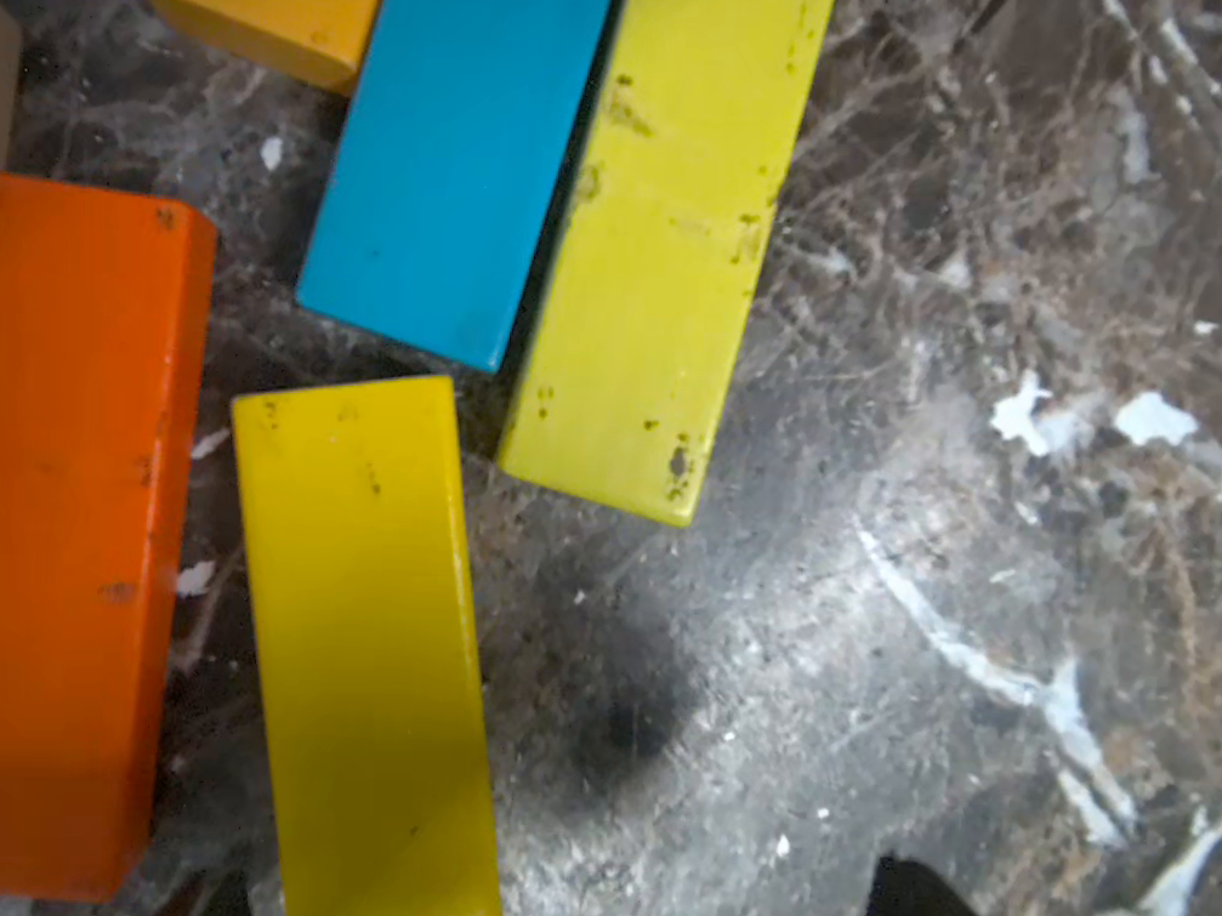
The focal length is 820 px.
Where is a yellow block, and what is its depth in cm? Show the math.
Location: (373, 715)
Edges: (267, 741), (485, 720)
Apparent size = √((485 − 267)² + (741 − 720)²) = 219 px
Physical size ≈ 3.0 cm
Distance = focal length × physical size ÷ apparent size = 820 × 3.0 ÷ 219 = 11.2 cm
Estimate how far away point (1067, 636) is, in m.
0.14
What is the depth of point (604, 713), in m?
0.13
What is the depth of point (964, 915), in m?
0.08
